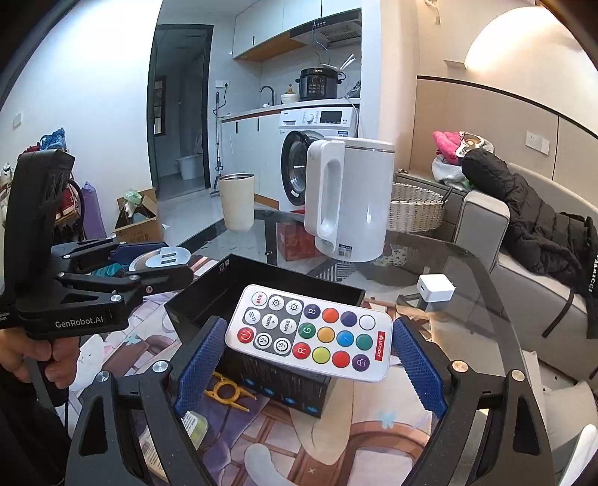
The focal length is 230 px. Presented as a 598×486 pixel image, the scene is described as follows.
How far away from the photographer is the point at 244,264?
0.281 meters

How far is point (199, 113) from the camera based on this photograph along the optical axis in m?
2.951

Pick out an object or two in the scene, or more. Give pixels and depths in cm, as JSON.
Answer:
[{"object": "printed mat", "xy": [299, 441], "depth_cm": 15.5}, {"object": "black box", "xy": [209, 299], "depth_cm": 25.8}]

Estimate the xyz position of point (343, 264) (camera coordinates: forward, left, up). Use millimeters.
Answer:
(416, -60, -9)

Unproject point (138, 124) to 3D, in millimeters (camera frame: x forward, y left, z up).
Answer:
(1089, 1243, 974)

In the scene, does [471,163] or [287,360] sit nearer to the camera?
[287,360]

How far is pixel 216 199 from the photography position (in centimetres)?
216.7

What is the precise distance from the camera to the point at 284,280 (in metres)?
0.265

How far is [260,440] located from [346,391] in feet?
0.322

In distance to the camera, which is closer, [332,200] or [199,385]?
[199,385]

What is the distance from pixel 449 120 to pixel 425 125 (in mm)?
190

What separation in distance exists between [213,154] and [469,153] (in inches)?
94.07

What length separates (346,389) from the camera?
0.205 m

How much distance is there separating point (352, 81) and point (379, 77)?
1.571ft

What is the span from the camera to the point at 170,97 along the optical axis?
2976 millimetres

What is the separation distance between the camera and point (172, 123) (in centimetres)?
326.9

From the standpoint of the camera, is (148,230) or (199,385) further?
(148,230)

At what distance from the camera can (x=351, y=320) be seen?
0.114 meters
